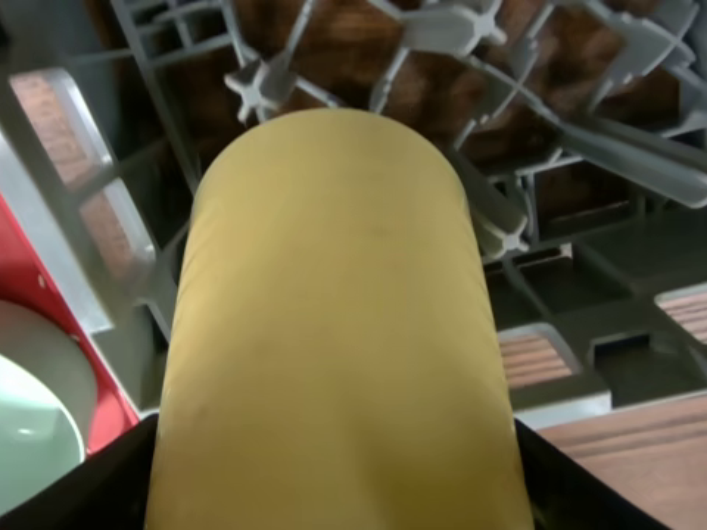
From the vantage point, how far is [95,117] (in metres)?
0.133

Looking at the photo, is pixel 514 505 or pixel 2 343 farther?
pixel 2 343

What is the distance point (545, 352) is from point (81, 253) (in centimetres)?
23.0

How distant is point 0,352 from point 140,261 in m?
0.099

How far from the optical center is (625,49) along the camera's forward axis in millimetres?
183

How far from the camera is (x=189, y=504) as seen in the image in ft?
0.212

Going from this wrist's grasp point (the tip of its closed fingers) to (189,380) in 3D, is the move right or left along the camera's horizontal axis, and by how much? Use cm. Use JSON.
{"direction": "left", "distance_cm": 2.1}

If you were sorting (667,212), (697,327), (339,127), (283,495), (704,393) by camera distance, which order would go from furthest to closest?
(697,327) > (667,212) > (704,393) > (339,127) > (283,495)

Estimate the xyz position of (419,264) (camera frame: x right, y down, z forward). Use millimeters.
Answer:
(11, 0, 84)

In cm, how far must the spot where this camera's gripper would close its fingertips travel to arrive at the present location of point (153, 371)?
7.5

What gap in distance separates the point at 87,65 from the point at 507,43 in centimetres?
14.7

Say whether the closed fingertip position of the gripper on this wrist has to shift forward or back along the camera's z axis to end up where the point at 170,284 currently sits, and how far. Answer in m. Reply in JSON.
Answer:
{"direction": "forward", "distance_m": 0.061}

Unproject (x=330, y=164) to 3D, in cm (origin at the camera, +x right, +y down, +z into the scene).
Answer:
(-0.4, -1.9, 9.1)

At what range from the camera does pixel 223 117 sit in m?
0.192

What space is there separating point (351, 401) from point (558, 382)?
0.108 m

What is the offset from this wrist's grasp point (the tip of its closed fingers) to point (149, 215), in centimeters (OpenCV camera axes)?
(-6.3, -5.1, 6.0)

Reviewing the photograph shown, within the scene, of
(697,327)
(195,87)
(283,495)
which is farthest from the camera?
(697,327)

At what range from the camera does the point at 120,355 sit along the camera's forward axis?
0.130 meters

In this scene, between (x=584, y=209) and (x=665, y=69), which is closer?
(x=665, y=69)

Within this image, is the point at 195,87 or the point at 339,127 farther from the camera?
the point at 195,87

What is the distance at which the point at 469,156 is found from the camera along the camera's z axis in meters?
0.204

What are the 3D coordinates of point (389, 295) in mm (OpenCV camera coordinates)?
(6, 5, 78)

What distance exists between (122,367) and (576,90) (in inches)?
7.60

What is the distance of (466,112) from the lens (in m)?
0.196

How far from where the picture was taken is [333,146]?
0.094 m

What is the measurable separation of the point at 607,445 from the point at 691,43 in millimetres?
225

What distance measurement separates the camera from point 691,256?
0.183m
